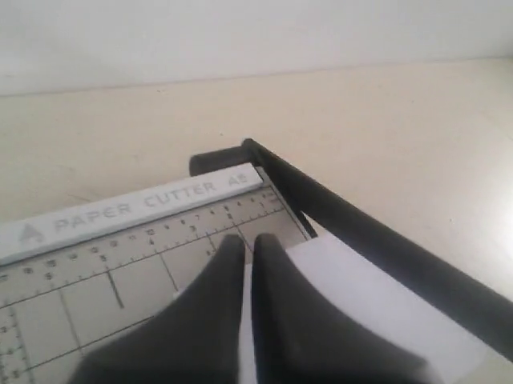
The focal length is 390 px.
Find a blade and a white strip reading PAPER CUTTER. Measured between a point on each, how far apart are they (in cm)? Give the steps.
Blade: at (361, 232), depth: about 22.2 cm
White strip reading PAPER CUTTER: at (129, 211), depth: about 21.1 cm
Difference in the image plane: about 12.7 cm
Depth difference = 22.2 - 21.1 = 1.1 cm
Total distance = sqrt(difference in the image plane^2 + depth difference^2) = sqrt(12.7^2 + 1.1^2) = 12.7 cm
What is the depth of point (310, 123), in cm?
39.0
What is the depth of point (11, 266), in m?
0.18
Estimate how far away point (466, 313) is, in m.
0.18
